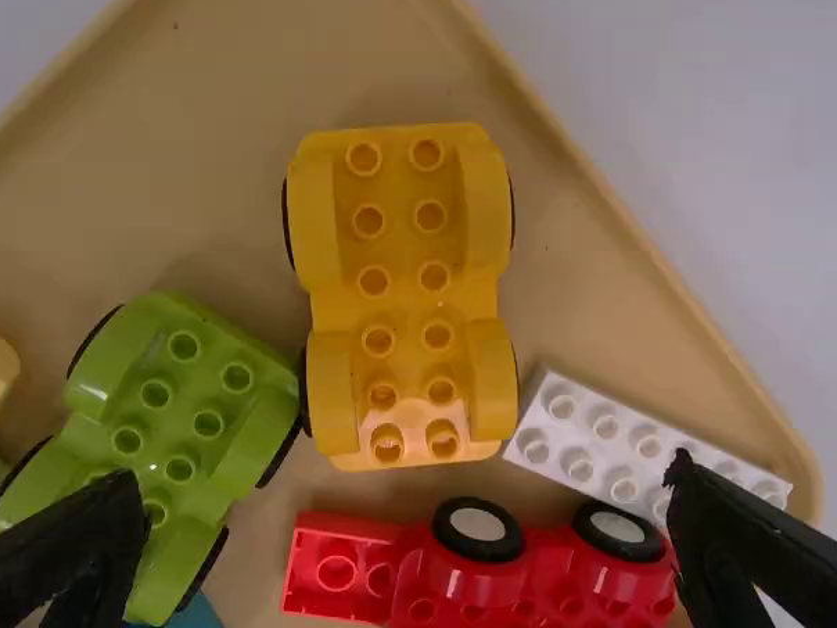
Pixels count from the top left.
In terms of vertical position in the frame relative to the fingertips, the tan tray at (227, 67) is further up.
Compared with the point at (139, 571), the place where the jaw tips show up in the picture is higher.
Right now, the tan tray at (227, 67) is 13 centimetres from the gripper tips.
